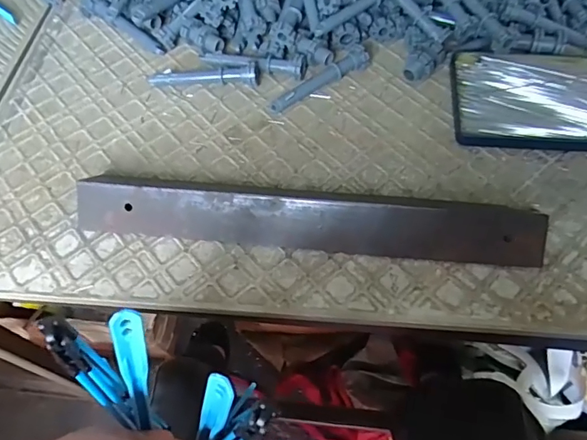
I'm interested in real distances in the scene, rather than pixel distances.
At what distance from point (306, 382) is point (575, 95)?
0.77 metres

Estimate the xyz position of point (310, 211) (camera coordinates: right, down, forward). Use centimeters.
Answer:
(1.1, -0.6, 31.5)

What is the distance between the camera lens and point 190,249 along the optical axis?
0.33 metres

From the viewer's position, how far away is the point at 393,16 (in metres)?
0.42

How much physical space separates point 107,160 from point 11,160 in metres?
0.08

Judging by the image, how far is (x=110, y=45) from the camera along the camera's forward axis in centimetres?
43.6

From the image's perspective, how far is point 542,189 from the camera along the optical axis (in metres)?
0.34

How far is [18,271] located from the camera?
0.32 m

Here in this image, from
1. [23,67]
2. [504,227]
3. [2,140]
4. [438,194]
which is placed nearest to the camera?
[504,227]

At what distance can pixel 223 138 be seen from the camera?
14.78 inches

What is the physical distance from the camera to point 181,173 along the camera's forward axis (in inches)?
14.21

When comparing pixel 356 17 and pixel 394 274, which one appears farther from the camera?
pixel 356 17

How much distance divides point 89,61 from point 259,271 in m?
0.27

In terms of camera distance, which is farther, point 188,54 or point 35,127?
point 188,54

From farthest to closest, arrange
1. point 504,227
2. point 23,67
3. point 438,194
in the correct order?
point 23,67 > point 438,194 > point 504,227

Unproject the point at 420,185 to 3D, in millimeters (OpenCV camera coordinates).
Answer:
(94, -26, 347)

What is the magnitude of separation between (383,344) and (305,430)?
0.24 m

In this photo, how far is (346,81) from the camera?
40.4 cm

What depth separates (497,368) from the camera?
835 millimetres

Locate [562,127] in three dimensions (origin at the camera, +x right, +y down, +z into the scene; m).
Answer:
(0.210, -0.072, 0.366)

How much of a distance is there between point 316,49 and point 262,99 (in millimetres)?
63

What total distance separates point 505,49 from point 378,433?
76.6 cm

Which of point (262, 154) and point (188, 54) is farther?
point (188, 54)
